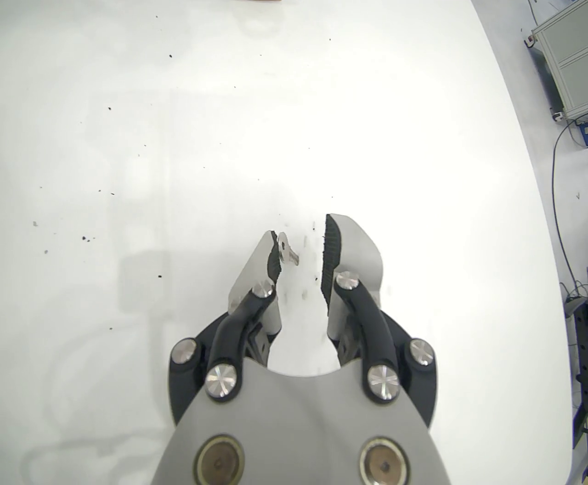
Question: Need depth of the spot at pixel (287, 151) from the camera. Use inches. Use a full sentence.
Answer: From where the picture was taken, the spot at pixel (287, 151) is about 6.6 inches away.

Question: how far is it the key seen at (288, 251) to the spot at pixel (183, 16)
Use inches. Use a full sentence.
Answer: The Euclidean distance from the key seen at (288, 251) to the spot at pixel (183, 16) measures 8.0 inches.

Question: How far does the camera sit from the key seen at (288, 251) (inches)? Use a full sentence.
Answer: The camera depth at the key seen at (288, 251) is 6.2 inches.

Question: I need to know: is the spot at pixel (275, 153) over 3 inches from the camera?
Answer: Yes.

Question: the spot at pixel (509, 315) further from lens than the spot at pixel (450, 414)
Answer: Yes.

